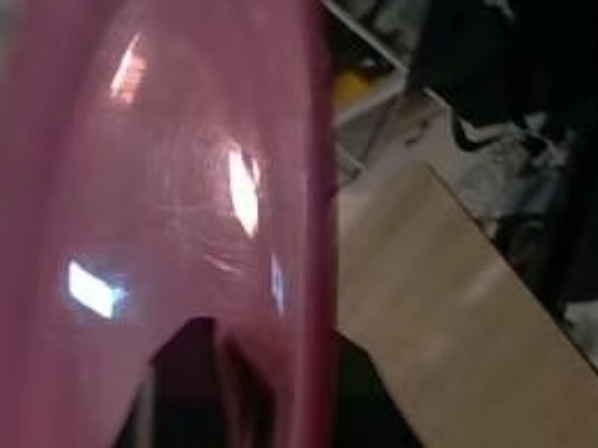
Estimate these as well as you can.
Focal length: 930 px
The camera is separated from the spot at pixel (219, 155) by 13.9 centimetres.
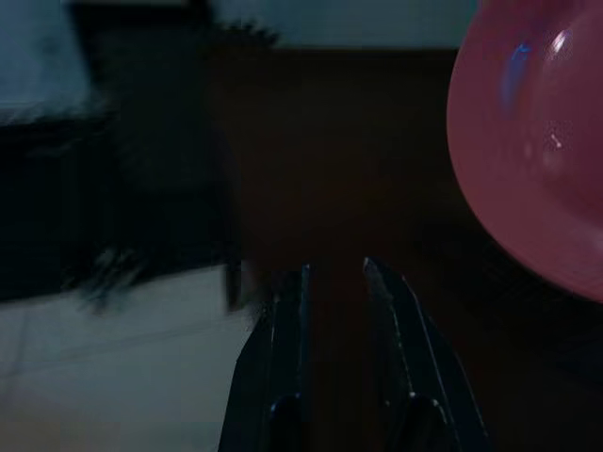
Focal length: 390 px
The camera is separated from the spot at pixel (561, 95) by 19.6 centimetres.
